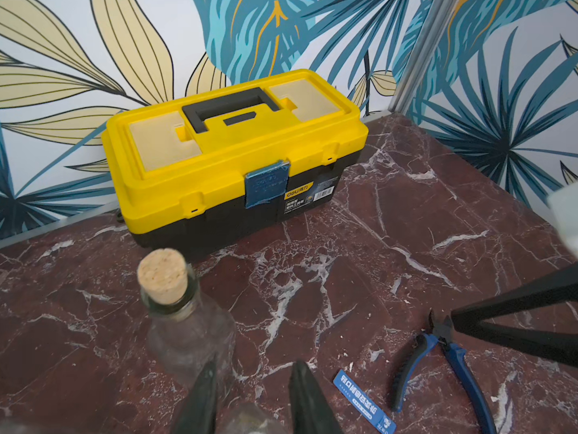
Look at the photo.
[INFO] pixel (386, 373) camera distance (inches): 15.0
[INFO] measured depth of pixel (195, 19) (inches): 15.3
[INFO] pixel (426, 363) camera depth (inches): 15.6
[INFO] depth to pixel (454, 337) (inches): 16.8
